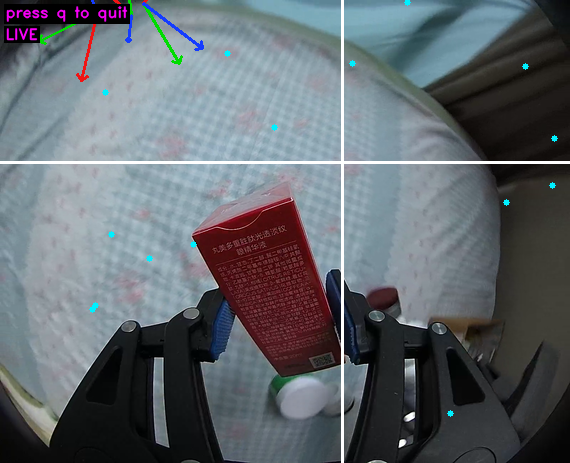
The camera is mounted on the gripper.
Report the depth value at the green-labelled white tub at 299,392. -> Roughly 0.21 meters.
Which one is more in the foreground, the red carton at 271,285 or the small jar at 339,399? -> The red carton.
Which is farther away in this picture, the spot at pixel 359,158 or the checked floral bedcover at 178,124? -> The spot at pixel 359,158.
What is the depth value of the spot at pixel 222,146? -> Roughly 0.26 meters.
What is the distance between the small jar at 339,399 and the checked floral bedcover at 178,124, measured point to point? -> Roughly 0.45 meters.
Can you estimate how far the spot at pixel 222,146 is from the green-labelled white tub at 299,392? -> Roughly 0.33 meters.
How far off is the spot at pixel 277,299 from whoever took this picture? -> Roughly 0.09 meters.
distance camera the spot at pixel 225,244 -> Roughly 0.08 meters.
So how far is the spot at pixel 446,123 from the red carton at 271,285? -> Roughly 0.66 meters.
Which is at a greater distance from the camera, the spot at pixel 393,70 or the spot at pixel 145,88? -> The spot at pixel 393,70.
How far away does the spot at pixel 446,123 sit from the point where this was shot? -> Roughly 0.44 meters.
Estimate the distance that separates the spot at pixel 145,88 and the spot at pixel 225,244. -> Roughly 0.33 meters.
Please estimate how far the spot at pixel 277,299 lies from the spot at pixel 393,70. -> Roughly 0.61 meters.
